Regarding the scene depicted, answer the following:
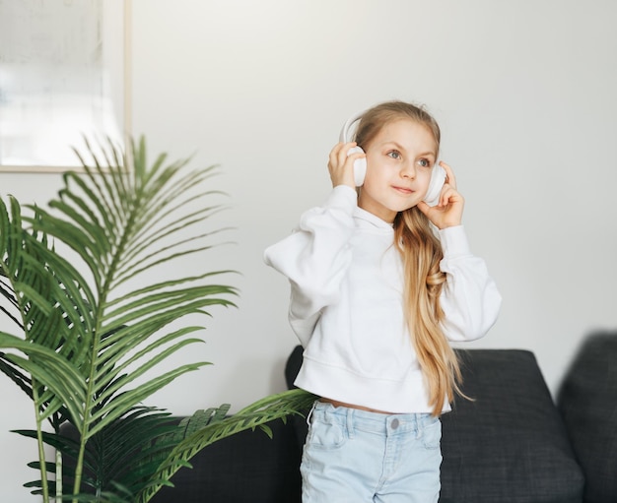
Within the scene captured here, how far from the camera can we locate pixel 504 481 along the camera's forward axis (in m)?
1.84

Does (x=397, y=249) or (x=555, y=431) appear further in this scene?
(x=555, y=431)

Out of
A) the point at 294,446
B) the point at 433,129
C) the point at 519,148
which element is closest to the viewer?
the point at 433,129

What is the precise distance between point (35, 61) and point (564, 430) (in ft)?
5.69

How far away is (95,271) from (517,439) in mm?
1354

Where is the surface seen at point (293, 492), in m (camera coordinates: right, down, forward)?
(-0.04, 0.61, 1.88)

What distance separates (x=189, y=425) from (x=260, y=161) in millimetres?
1041

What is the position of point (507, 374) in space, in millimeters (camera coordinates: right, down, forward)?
(551, 342, 2064)

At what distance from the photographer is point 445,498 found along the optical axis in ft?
5.94

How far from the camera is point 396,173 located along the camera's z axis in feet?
4.50

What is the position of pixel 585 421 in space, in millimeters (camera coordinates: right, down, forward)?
(751, 461, 2014)

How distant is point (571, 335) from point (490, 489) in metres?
0.70

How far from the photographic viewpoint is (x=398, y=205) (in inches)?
54.4

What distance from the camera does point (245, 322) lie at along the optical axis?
7.00 feet

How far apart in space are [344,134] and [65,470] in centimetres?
76

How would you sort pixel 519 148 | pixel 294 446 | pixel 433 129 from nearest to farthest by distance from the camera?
pixel 433 129
pixel 294 446
pixel 519 148

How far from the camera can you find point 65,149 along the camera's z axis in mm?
2020

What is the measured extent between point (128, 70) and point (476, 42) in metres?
1.01

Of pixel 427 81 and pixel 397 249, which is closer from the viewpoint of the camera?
pixel 397 249

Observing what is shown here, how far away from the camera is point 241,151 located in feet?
6.88

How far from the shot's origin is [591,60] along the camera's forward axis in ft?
7.44

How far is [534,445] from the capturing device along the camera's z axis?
1897 millimetres

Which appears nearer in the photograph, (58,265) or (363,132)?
(58,265)
